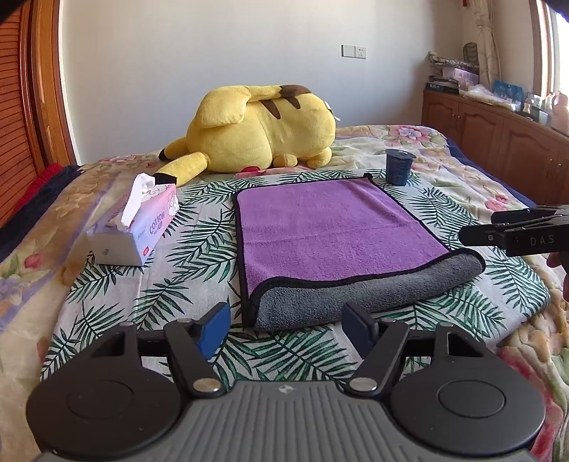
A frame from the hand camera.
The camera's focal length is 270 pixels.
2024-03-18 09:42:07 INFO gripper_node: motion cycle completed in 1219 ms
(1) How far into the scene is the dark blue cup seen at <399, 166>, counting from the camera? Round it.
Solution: It's 47 cm away.
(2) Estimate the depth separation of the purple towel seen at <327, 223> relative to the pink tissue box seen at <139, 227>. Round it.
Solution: Depth difference is 8 cm.
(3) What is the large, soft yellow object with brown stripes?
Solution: It is a plush toy.
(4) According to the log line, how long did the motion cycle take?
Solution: The motion cycle took 1219 ms.
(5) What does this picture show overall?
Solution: A robot gripper's view of a bed or table covered in patterned cloths, with a purple and grey cloth, a yellow plush toy, a tissue box and a dark cup on it.
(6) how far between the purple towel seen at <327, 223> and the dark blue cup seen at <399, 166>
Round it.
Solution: Around 23 cm.
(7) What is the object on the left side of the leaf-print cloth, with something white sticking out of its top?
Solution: It is a tissue box.
